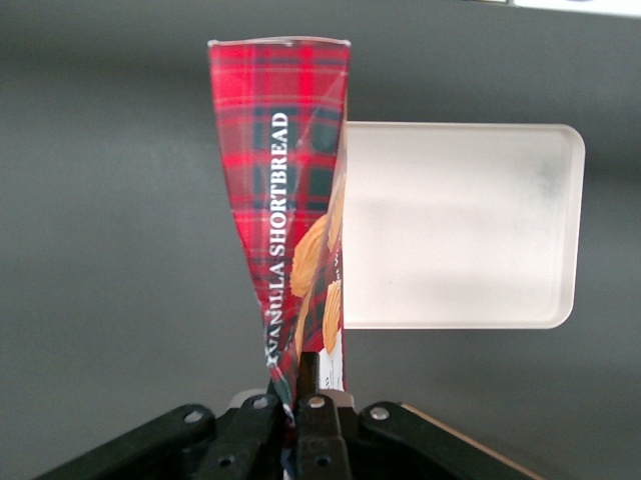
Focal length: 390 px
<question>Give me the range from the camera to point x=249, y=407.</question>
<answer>roughly 11.6 cm</answer>
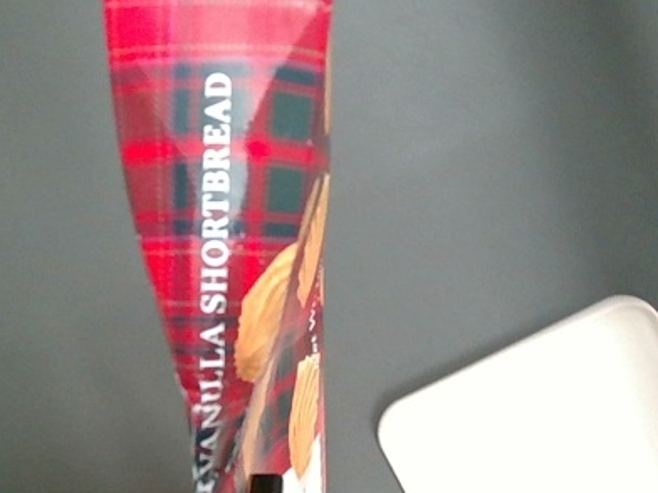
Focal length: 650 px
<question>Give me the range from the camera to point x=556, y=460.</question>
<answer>roughly 59.0 cm</answer>
